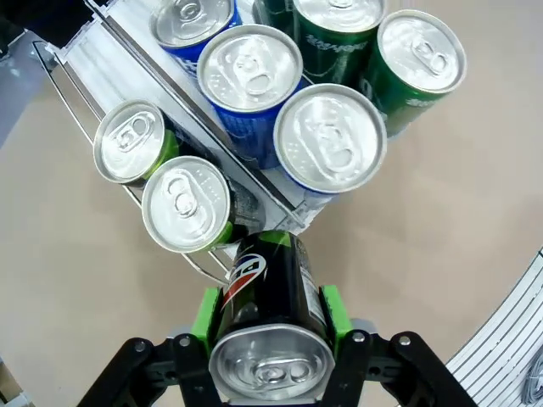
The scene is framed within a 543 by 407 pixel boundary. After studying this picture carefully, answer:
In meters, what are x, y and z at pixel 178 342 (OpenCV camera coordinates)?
(-0.034, 0.050, 0.100)

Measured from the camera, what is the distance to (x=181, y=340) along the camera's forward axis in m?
0.101

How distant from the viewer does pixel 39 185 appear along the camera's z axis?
0.306 m

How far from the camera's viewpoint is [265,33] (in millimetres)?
140

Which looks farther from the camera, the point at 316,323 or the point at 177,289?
the point at 177,289

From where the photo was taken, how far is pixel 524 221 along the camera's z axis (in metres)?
0.261

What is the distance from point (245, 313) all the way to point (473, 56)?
35.8 cm

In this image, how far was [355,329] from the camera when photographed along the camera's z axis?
0.109 m

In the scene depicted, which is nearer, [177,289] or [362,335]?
[362,335]

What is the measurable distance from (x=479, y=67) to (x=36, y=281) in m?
0.604

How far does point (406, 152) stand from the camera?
0.273 metres

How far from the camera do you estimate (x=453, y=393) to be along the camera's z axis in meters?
0.071

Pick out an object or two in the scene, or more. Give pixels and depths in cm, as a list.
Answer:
- black can (274, 298): 11.8 cm

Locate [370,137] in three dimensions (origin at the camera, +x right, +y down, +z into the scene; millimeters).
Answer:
(46, -32, 136)

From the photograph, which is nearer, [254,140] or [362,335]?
[362,335]

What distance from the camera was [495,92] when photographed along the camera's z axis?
0.868ft

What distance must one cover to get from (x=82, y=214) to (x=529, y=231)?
51.0cm

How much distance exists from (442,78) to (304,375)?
0.156m
